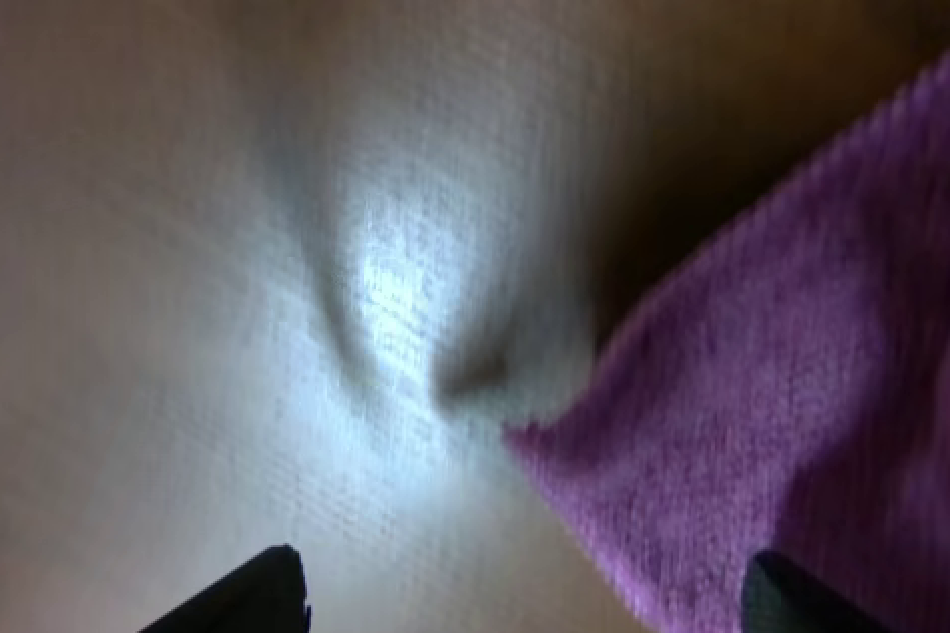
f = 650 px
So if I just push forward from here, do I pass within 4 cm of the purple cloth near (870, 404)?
No

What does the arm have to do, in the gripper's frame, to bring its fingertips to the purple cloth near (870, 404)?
5.0 cm to the right / 2.7 cm up / 1.0 cm forward

